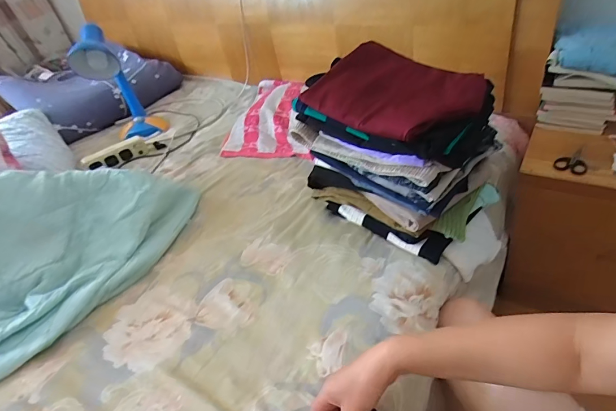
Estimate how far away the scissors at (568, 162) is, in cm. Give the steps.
Opposite edges: (552, 167), (582, 153)
True size across the view ≈ 7.2 cm
Size in pixels = √((582 − 552)² + (167 − 153)²) = 33 px
Focal length ≈ 380 px
Distance from the camera = focal length × true size / size in pixels = 380 × 7.2 / 33 = 82.9 cm
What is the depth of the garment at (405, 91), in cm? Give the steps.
Opposite edges: (330, 68), (477, 113)
True size across the view ≈ 27.1 cm
Size in pixels = √((477 − 330)² + (113 − 68)²) = 154 px
Distance from the camera = focal length × true size / size in pixels = 380 × 27.1 / 154 = 66.9 cm
